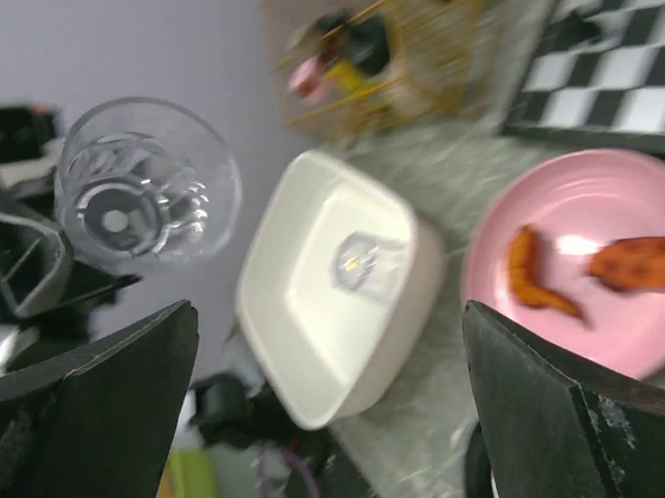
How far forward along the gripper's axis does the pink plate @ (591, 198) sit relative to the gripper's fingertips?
20.6 centimetres

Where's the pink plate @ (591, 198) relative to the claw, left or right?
right

